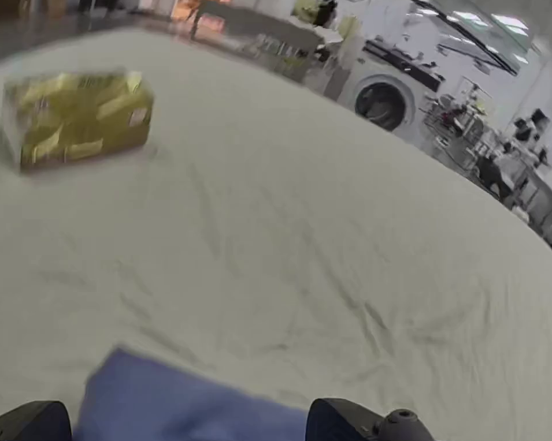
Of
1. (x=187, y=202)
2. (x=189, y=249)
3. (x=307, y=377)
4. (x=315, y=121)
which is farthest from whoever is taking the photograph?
(x=315, y=121)

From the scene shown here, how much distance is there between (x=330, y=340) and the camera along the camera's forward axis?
0.27 m

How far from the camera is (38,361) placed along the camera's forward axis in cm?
14.7

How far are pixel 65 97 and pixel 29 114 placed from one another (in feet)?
0.14

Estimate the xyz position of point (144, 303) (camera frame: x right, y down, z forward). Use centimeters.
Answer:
(-9.3, 6.0, 21.5)

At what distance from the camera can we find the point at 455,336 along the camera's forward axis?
1.196 ft

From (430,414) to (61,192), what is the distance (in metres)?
0.41

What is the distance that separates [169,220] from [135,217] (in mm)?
31

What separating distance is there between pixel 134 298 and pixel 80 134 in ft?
0.64

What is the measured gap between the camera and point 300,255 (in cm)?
33.7

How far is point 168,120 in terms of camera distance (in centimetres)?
44.2

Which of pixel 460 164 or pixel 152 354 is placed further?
pixel 460 164

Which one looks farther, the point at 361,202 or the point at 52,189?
the point at 361,202

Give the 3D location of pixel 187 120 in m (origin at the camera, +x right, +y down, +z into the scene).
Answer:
(-0.127, -0.154, 0.469)

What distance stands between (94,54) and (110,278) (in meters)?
0.61

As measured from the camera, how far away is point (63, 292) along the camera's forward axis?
0.19 metres

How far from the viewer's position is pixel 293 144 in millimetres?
564

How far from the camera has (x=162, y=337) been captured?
20.3 centimetres

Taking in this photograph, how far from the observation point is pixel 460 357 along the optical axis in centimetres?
33.9

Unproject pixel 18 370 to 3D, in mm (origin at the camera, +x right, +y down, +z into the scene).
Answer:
(-149, 89, 136)

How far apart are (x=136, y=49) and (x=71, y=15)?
5.06 metres

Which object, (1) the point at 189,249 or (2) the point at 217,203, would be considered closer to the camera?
(1) the point at 189,249

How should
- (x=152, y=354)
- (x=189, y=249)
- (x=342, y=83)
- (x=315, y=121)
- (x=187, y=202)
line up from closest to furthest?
1. (x=152, y=354)
2. (x=189, y=249)
3. (x=187, y=202)
4. (x=315, y=121)
5. (x=342, y=83)
